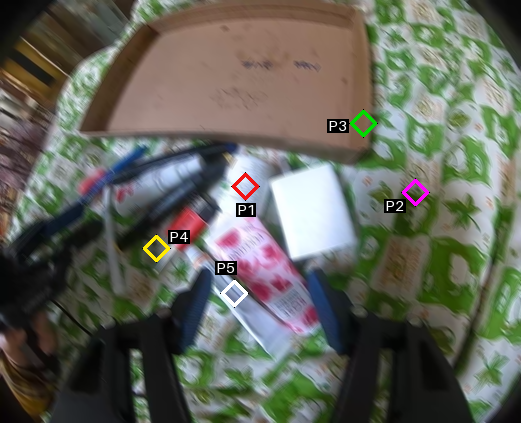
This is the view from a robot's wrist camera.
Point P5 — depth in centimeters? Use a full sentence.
The camera is separated from point P5 by 13.7 centimeters.
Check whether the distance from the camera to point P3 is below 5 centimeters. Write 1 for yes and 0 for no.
0
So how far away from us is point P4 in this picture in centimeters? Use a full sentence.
Along the camera's viewing axis, point P4 is 16.6 centimeters out.
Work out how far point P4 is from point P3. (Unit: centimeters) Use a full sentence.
Going straight from point P4 to point P3 covers 19.9 centimeters.
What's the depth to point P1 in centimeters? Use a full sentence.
The z-distance from the camera to point P1 is 13.0 centimeters.
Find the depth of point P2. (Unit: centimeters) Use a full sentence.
As far as I can tell, point P2 is 11.8 centimeters from the camera.
